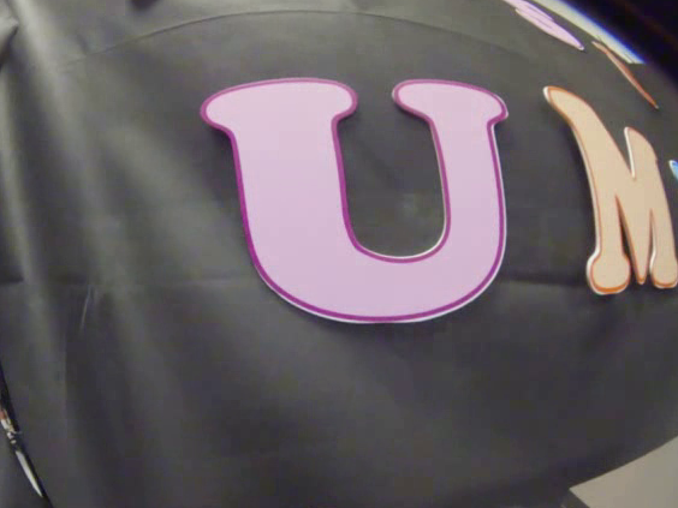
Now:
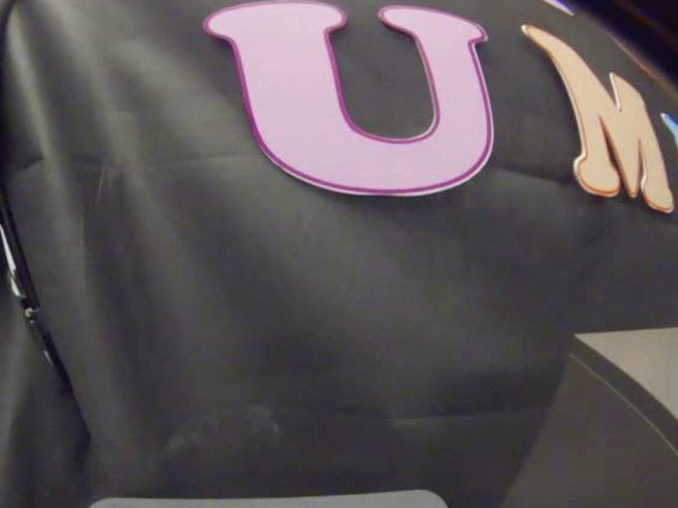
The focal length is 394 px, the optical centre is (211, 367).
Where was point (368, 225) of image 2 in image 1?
[365, 354]
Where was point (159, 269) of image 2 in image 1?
[145, 399]
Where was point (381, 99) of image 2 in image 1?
[387, 203]
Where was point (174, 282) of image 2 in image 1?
[161, 413]
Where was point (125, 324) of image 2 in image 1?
[109, 457]
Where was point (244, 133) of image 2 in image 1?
[239, 251]
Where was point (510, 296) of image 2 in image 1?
[507, 414]
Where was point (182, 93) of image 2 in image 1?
[175, 200]
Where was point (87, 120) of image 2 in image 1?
[72, 230]
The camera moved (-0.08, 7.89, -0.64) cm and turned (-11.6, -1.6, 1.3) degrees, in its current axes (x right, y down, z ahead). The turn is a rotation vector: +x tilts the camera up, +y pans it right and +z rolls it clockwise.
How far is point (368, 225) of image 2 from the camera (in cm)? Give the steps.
Match in image 1: (365, 354)
Lens distortion: too large to triangulate
Depth ≈ 36.8 cm
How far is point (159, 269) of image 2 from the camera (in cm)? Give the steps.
Match in image 1: (145, 399)
Lens distortion: too large to triangulate
Depth ≈ 41.5 cm
